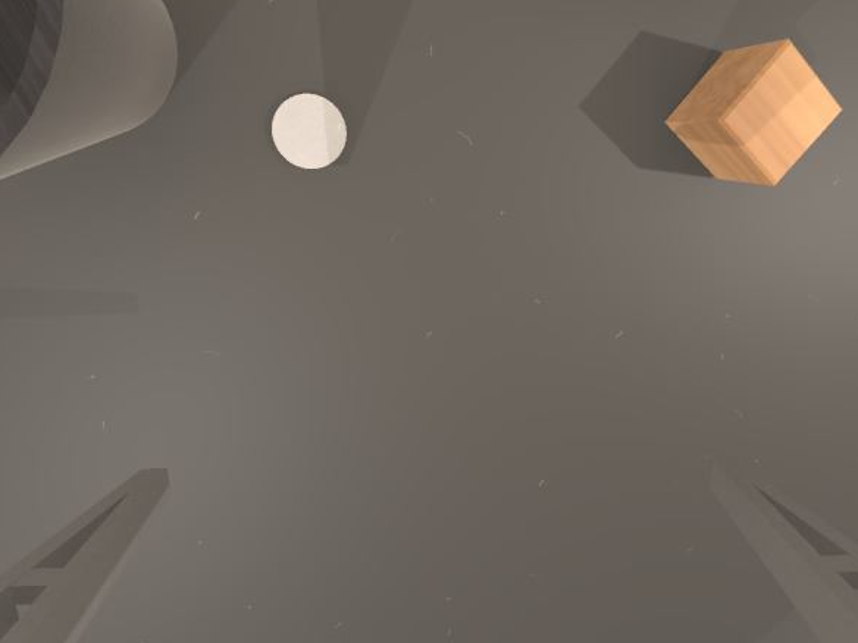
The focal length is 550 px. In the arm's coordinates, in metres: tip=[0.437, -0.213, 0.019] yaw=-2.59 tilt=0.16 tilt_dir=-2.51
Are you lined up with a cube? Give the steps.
Cube: pixel (754, 113)
Where the gripper would land: (393, 313)
Gap right in the image ~ 0.106 m
Gap up in the image ~ 0.067 m
Image right, in the arm's axes = (cos(yaw), sin(yaw)) = (cos(-2.59), sin(-2.59)) = (-0.852, -0.524)
Image up, in the arm's axes = (-sin(yaw), cos(yaw)) = (0.524, -0.852)
Move = gap right * image right + gap up * image up = 0.106 * (-0.852, -0.524) + 0.067 * (0.524, -0.852) = (-0.055, -0.113) m
New position = tip + move = (0.437, -0.213) + (-0.055, -0.113) = (0.382, -0.326) m
Length of the move = sqrt((-0.055)**2 + (-0.113)**2) = 0.126 m
Lined up (within 0.02 m)? 0.126 >= 0.02, so no
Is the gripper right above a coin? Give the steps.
Coin: pixel (309, 131)
Where the gripper would land: (393, 313)
Gap right in the image ~ -0.024 m
Gap up in the image ~ 0.060 m
Image right, in the arm's axes = (cos(yaw), sin(yaw)) = (cos(-2.59), sin(-2.59)) = (-0.852, -0.524)
Image up, in the arm's axes = (-sin(yaw), cos(yaw)) = (0.524, -0.852)
Move = gap right * image right + gap up * image up = -0.024 * (-0.852, -0.524) + 0.060 * (0.524, -0.852) = (0.052, -0.039) m
New position = tip + move = (0.437, -0.213) + (0.052, -0.039) = (0.489, -0.252) m
Length of the move = sqrt(0.052**2 + (-0.039)**2) = 0.065 m
Lined up (within 0.02 m)? 0.065 >= 0.02, so no
